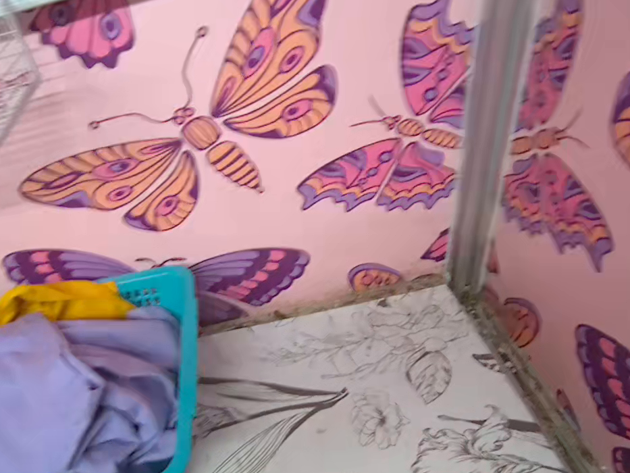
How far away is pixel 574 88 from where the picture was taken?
1.447ft

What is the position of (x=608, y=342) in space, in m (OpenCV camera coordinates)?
(0.244, 0.088, 0.442)

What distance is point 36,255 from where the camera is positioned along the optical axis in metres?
0.498

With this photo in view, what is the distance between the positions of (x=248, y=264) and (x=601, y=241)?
0.354 metres

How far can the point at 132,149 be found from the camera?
47.1 cm

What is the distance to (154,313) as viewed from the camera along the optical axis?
497mm

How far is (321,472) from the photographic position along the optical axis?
0.431 metres

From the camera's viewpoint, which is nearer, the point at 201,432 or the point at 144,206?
the point at 201,432

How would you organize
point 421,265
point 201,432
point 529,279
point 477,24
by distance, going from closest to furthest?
point 201,432, point 477,24, point 529,279, point 421,265

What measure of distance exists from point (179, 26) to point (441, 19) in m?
0.251

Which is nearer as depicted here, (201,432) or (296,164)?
(201,432)

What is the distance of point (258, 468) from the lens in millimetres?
436

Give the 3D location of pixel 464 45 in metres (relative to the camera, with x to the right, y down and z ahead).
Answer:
(0.139, -0.173, 0.510)

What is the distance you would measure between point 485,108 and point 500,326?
0.246m

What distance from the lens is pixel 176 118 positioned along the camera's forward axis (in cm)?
46.9

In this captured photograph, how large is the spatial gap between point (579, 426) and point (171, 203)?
47.7cm

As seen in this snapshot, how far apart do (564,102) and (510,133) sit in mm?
80

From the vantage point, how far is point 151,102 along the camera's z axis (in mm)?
453

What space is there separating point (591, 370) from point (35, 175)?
58.2 centimetres

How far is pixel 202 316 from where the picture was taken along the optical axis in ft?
1.988

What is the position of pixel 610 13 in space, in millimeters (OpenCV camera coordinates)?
(206, -147, 397)

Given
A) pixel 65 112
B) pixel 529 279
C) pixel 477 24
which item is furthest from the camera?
pixel 529 279

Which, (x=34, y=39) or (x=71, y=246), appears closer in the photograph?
(x=34, y=39)
